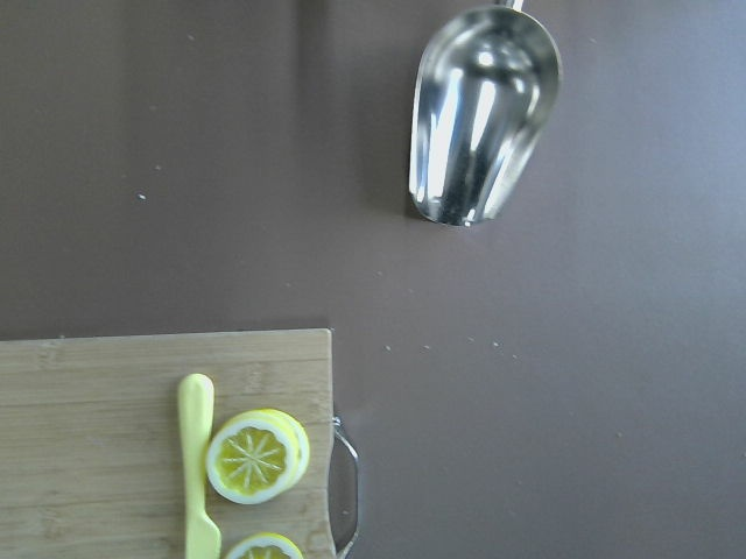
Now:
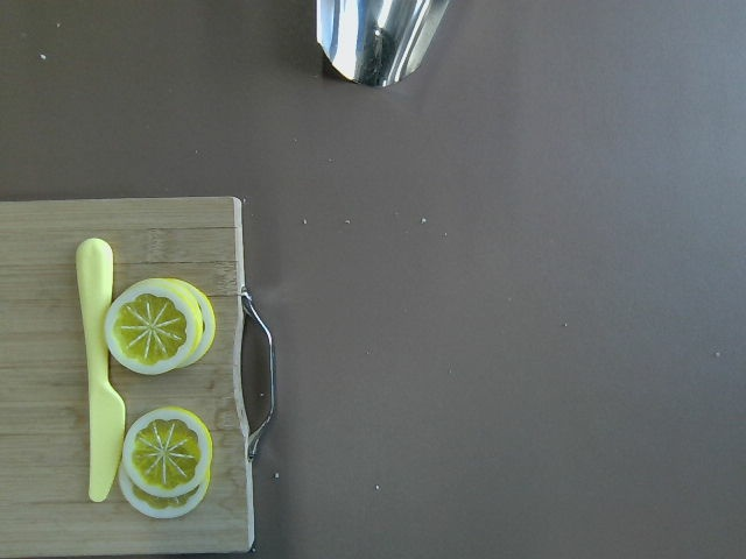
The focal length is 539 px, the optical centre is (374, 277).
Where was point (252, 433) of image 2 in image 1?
[338, 552]
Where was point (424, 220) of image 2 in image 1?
[495, 344]
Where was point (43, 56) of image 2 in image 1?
[142, 196]
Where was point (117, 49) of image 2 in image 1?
[212, 188]
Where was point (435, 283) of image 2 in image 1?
[505, 402]
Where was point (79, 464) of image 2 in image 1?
out of view
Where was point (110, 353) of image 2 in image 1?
[209, 484]
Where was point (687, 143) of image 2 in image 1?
[716, 274]
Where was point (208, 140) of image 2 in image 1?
[298, 273]
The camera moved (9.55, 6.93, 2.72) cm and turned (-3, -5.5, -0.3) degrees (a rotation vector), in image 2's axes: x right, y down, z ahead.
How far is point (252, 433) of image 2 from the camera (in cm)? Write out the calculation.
In image 1: (338, 552)
Lens distortion: small
With the camera's turn undone = (338, 552) rotated by (3, 5.5, 0.3) degrees = (389, 517)
Parallax in x = 389 - 252 = 137 px
Pixels from centre = 389 - 374 = 15 px
Depth = (focal length * move right - pixels from centre * move ahead) / parallax = (539 * 9.55 - 15 * 2.72) / 137 = (5147.45 - 40.8) / 137 = 5106.65 / 137 = 37.3 cm
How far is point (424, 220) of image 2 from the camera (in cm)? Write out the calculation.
In image 1: (495, 344)
Lens distortion: small
With the camera's turn undone = (495, 344) rotated by (3, 5.5, 0.3) degrees = (550, 318)
Parallax in x = 550 - 424 = 126 px
Pixels from centre = 550 - 374 = 176 px
Depth = (focal length * move right - pixels from centre * move ahead) / parallax = (539 * 9.55 - 176 * 2.72) / 126 = (5147.45 - 478.72) / 126 = 4668.73 / 126 = 37.1 cm
